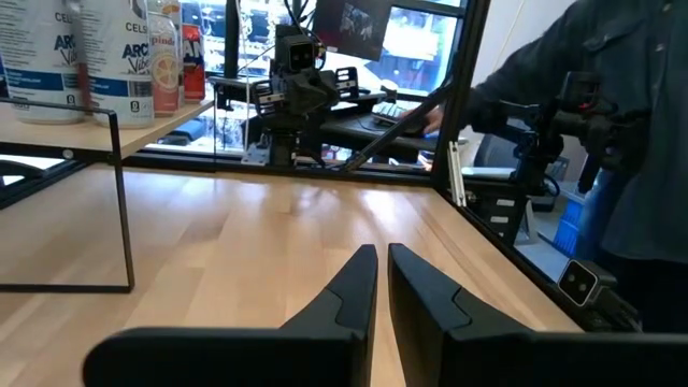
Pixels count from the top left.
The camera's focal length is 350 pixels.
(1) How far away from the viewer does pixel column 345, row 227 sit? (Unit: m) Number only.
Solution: 0.55
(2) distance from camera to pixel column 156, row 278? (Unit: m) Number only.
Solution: 0.37
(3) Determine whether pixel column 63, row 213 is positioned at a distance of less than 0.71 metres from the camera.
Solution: yes
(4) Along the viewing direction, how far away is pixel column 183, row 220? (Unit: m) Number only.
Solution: 0.50
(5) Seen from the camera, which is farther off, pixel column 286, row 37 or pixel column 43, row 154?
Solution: pixel column 286, row 37
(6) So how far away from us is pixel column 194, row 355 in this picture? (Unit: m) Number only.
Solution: 0.04
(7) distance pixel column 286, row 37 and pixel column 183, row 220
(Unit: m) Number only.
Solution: 0.33
